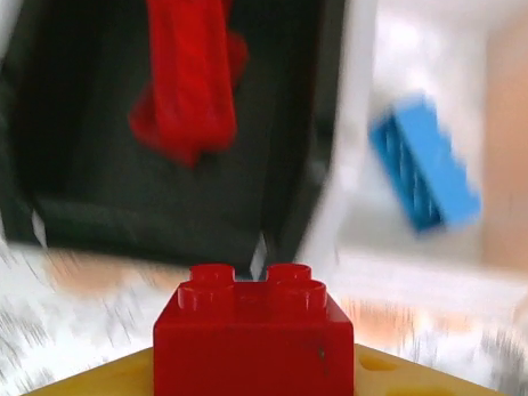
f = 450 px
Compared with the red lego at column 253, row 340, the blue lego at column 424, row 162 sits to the right in the photo.
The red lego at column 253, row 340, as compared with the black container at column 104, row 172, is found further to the right in the image.
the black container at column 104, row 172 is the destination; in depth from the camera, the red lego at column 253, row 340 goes farther
